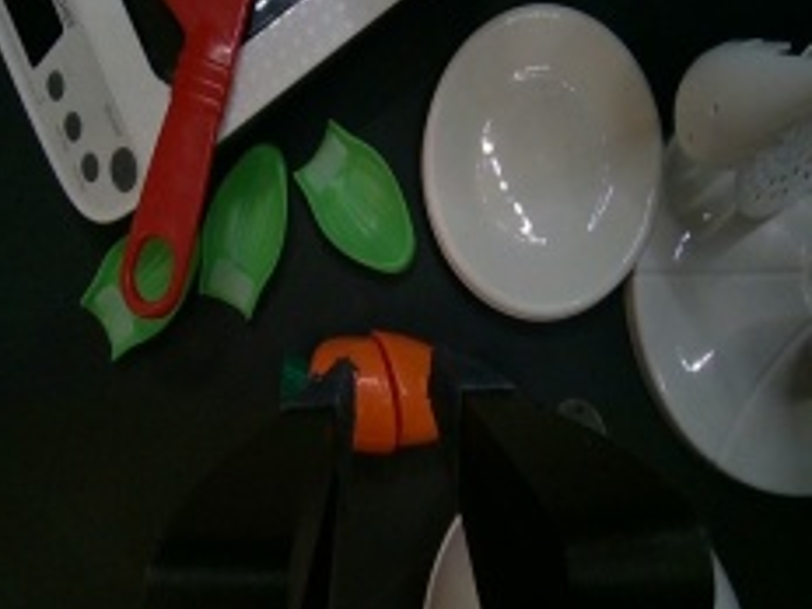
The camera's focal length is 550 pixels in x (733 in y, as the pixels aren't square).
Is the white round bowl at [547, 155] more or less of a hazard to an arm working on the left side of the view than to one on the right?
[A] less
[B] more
A
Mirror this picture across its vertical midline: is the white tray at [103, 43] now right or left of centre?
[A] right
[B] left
A
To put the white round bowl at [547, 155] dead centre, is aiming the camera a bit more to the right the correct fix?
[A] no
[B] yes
B
